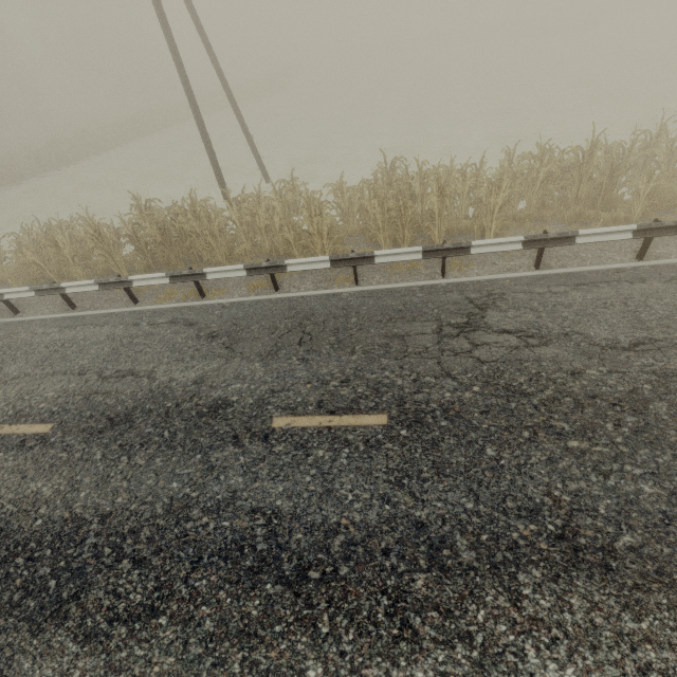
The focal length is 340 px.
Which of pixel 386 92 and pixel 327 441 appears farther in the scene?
pixel 386 92

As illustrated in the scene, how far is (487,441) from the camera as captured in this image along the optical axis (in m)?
4.50

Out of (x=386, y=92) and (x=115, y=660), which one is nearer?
(x=115, y=660)

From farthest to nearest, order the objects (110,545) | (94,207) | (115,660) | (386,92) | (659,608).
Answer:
(386,92) > (94,207) > (110,545) > (115,660) > (659,608)

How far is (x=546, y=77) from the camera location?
1040 inches

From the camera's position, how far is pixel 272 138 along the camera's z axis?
25266mm

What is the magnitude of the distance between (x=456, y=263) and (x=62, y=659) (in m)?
8.80

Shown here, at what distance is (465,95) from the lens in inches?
1032

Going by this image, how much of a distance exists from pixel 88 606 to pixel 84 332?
6294 millimetres

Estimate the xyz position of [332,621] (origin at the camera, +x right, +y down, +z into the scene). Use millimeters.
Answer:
(-59, 2869, 3432)

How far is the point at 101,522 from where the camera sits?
179 inches

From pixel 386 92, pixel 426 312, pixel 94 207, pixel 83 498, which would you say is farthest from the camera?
pixel 386 92

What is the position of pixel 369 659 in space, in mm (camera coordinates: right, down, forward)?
(294, 3027, 3191)

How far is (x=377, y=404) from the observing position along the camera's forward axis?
5215 mm

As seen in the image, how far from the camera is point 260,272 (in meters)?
7.87

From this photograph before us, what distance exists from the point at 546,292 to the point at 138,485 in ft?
25.5

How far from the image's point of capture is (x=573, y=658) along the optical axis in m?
2.99

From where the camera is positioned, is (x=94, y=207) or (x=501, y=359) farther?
(x=94, y=207)

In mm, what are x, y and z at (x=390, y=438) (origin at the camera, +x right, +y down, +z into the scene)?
(736, 1405, 4758)

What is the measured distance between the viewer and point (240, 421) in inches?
212

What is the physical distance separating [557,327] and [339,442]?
13.9 feet

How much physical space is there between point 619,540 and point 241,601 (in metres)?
4.05
